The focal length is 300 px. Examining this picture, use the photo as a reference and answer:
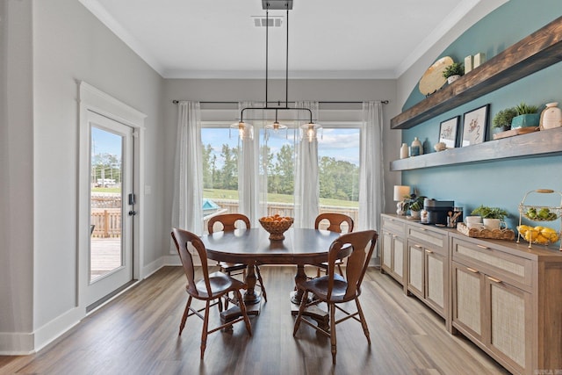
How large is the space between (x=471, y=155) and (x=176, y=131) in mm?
3961

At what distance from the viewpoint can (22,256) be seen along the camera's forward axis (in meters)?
2.22

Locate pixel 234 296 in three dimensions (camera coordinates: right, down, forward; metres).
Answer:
(-0.42, 0.99, 2.70)

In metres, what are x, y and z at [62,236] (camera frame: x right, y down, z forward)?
(-1.88, 0.42, 2.55)

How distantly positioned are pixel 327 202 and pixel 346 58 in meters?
2.13

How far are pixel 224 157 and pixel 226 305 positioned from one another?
8.22 feet

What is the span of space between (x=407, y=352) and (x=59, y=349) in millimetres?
2661

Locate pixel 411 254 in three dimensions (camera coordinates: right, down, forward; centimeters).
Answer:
(146, 75, 332)

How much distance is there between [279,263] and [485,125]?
86.6 inches

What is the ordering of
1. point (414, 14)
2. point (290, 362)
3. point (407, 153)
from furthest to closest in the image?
point (407, 153) → point (414, 14) → point (290, 362)

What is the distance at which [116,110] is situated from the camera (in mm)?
3332

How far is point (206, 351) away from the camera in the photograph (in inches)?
88.0

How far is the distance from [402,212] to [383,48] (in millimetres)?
2173

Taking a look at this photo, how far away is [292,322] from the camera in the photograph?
107 inches

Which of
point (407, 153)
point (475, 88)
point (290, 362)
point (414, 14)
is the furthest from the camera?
point (407, 153)

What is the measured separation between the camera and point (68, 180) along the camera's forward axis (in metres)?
2.61

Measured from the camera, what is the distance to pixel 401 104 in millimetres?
4500

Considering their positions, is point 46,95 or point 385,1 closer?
point 46,95

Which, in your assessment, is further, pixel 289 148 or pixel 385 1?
pixel 289 148

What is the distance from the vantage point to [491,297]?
2074 mm

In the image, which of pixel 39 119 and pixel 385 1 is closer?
pixel 39 119

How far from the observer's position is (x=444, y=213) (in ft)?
9.80

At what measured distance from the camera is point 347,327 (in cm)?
265
